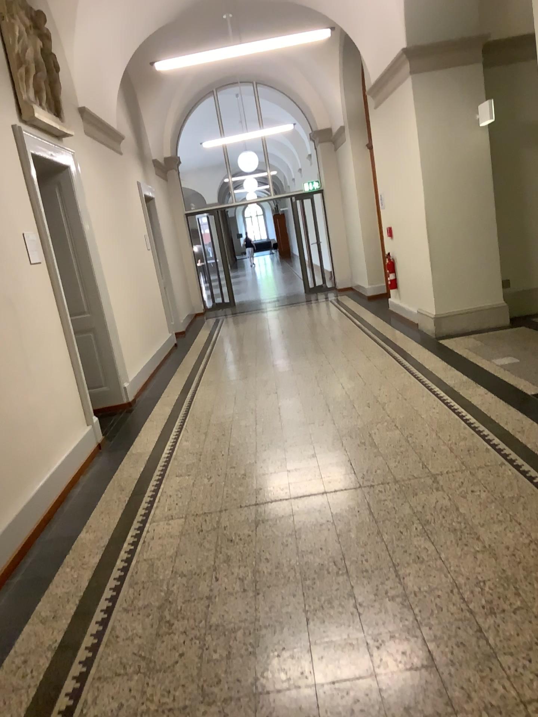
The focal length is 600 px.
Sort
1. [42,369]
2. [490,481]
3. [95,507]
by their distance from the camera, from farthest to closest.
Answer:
[42,369], [95,507], [490,481]

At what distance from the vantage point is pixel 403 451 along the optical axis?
373 centimetres

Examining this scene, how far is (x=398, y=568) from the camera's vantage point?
8.29ft

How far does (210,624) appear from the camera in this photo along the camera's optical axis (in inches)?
93.0

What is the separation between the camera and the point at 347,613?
2293 millimetres

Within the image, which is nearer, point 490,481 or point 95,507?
point 490,481

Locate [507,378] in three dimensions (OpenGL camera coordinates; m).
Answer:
(1.92, -0.18, -4.83)

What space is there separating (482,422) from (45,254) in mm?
3272

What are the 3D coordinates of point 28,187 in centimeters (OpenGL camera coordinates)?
(-170, 118, -418)

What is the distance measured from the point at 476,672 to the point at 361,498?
1.33m

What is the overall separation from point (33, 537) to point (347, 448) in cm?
198

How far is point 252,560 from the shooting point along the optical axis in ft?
9.10

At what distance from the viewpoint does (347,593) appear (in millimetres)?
2412

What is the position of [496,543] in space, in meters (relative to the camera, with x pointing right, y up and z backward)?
(0.98, -0.81, -2.59)

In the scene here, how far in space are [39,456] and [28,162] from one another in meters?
2.08

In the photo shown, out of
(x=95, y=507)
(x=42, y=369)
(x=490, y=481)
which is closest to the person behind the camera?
(x=490, y=481)

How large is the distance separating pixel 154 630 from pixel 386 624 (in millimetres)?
924

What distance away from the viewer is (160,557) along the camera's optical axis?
9.66 feet

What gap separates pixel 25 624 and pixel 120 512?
3.23ft

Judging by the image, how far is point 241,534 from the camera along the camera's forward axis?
119 inches

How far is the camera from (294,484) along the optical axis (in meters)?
3.53
